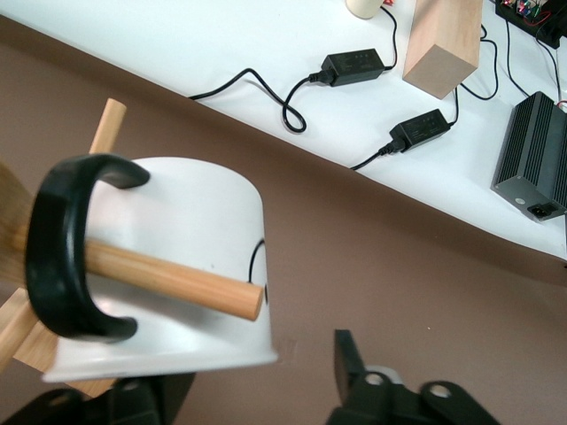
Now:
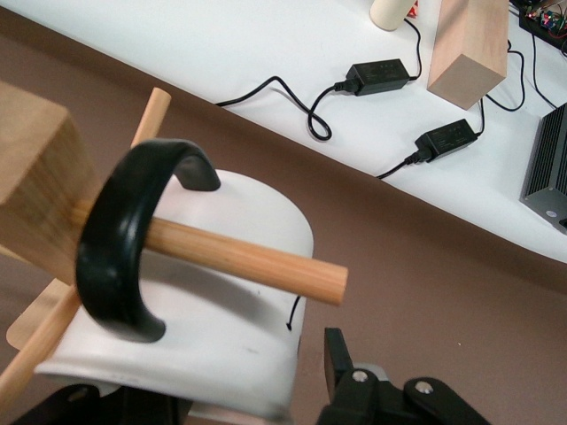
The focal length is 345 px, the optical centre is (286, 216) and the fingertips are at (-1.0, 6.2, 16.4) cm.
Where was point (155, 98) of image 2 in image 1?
[109, 109]
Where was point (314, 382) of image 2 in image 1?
[288, 369]
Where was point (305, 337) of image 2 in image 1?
[277, 325]
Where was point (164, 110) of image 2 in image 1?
[120, 119]
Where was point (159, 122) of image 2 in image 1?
[115, 131]
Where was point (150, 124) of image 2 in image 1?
[105, 134]
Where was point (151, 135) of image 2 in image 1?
[107, 145]
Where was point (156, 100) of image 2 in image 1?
[110, 111]
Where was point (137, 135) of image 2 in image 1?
[94, 145]
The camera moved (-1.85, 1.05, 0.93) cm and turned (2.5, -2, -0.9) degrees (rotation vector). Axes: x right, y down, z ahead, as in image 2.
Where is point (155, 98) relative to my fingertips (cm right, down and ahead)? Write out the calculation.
In image 1: (109, 109)
Lens distortion: small
With the camera's turn undone = (109, 109) rotated by (-2.5, 2, 0.9) degrees = (128, 124)
Disparity in x = 128 - 155 = -27 px
Pixels from centre = 128 - 286 = -158 px
Depth = (focal length * move right - pixels from centre * move ahead) / disparity = (345 * (-1.85) - (-158) * 0.93) / (-27) = (-638.25 - (-146.94)) / (-27) = -491.31 / (-27) = 18.2 cm
Right of the camera = (x - centre x) * depth / focal length = (155 - 286) * 18.2 / 345 = -6.9 cm
Down from the camera = (y - centre y) * depth / focal length = (98 - 216) * 18.2 / 345 = -6.2 cm
Offset = (right, down, depth) - fingertips = (-6.9, -6.2, 18.2) - (-1.0, 6.2, 16.4) = (-5.9, -12.4, 1.8) cm
Between the fingers? no
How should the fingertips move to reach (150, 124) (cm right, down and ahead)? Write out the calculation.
In image 1: (105, 134)
Lens distortion: small
With the camera's turn undone = (105, 134) rotated by (-2.5, 2, 0.9) degrees = (123, 148)
Disparity in x = 123 - 150 = -27 px
Pixels from centre = 123 - 286 = -163 px
Depth = (focal length * move right - pixels from centre * move ahead) / disparity = (345 * (-1.85) - (-163) * 0.93) / (-27) = (-638.25 - (-151.59)) / (-27) = -486.66 / (-27) = 18.0 cm
Right of the camera = (x - centre x) * depth / focal length = (150 - 286) * 18.0 / 345 = -7.1 cm
Down from the camera = (y - centre y) * depth / focal length = (124 - 216) * 18.0 / 345 = -4.8 cm
Offset = (right, down, depth) - fingertips = (-7.1, -4.8, 18.0) - (-1.0, 6.2, 16.4) = (-6.1, -11.0, 1.6) cm
Between the fingers? no
